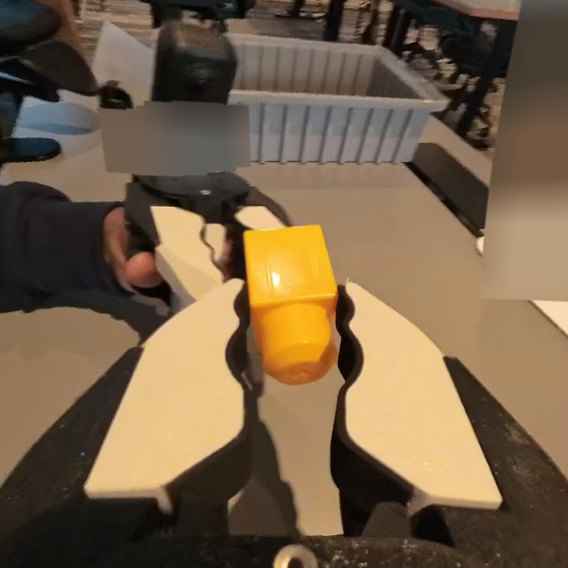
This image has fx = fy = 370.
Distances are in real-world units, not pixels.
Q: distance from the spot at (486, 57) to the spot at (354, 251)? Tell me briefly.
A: Close to 268.6 cm.
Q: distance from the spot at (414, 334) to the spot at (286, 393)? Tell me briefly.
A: roughly 22.3 cm
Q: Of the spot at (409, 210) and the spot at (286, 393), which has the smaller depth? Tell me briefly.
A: The spot at (286, 393), it seems.
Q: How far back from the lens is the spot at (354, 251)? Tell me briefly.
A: Depth: 45.3 cm.
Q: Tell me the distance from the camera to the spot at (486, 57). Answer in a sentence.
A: It's roughly 241.4 cm from the lens.
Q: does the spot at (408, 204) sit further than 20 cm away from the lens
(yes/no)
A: yes
